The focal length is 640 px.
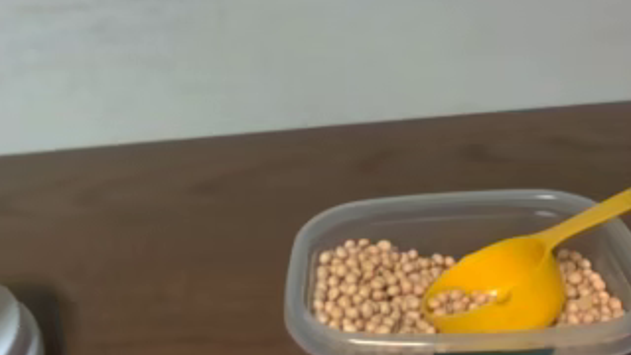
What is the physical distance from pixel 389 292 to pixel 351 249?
0.033 m

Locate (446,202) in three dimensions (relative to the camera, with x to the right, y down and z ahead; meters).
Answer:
(0.069, 0.013, 0.341)

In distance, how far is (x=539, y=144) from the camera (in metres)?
0.550

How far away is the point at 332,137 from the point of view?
0.614 metres

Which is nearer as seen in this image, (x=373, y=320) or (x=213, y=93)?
(x=373, y=320)

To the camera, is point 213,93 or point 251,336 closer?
point 251,336

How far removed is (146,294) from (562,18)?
1.399 feet

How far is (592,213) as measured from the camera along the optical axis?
0.972ft

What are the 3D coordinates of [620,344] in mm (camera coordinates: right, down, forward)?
(115, 63, 241)

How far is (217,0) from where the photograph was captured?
1.921ft

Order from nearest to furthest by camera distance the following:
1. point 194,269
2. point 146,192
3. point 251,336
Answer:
point 251,336 < point 194,269 < point 146,192

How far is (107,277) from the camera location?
0.444 metres

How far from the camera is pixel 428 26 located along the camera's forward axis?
0.587 metres

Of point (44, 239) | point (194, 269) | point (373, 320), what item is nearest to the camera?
point (373, 320)

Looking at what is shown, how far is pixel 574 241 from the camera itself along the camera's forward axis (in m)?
0.318

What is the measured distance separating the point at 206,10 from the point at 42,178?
0.222m

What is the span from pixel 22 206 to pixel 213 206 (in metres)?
0.180

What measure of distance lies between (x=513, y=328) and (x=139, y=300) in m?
0.248

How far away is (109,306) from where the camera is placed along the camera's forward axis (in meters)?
0.413

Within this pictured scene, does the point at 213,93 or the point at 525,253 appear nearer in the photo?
the point at 525,253

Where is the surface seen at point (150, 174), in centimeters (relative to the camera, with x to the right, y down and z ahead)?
(-15.0, -0.2, 58.2)

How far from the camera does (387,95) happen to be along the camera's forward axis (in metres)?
0.619

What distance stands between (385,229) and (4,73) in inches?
18.29
